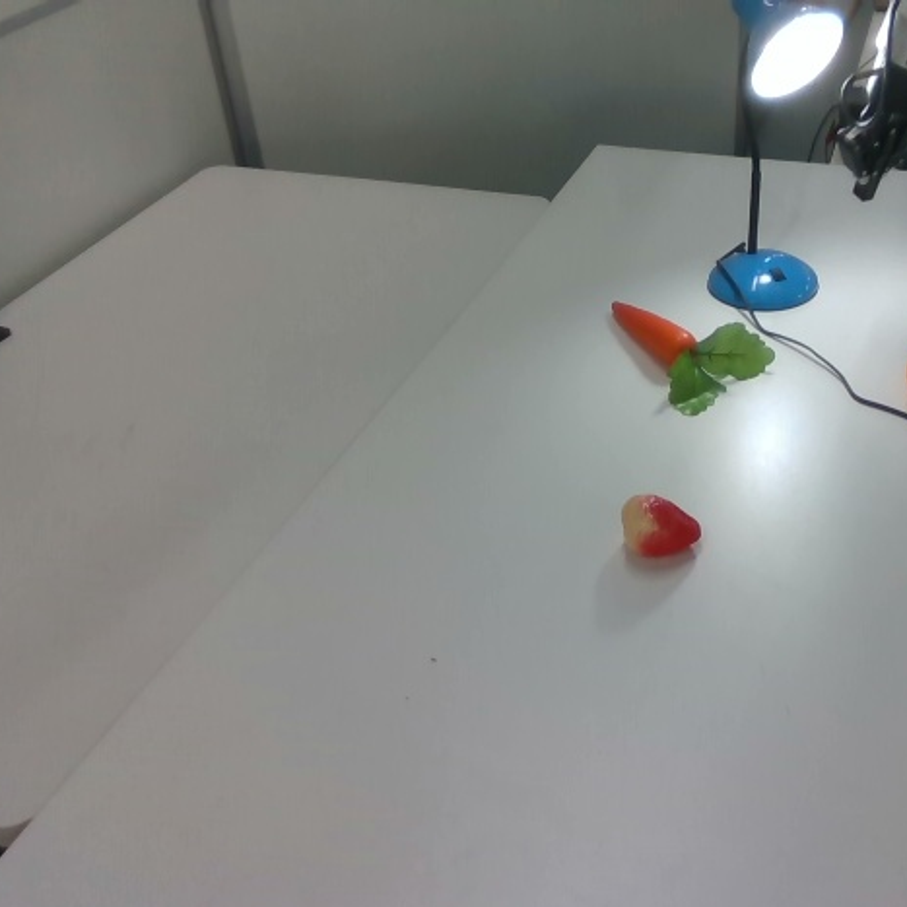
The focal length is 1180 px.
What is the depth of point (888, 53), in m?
1.191
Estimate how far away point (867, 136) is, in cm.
126.6
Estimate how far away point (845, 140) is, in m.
1.261
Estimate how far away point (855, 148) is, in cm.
125.9
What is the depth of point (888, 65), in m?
1.226
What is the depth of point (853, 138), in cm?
126.0
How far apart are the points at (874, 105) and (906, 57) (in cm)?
6.9
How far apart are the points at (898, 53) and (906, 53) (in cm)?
0.9
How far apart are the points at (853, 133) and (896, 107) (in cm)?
5.3
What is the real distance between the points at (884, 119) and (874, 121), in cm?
1.3
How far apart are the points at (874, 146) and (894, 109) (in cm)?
5.8
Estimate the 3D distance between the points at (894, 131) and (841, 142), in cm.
5.7
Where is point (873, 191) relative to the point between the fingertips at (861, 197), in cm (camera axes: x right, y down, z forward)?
1.0, -0.3, -1.4
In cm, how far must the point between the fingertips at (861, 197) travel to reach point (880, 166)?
4.7
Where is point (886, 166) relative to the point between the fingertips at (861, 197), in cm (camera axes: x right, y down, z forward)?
1.9, -2.5, -4.0
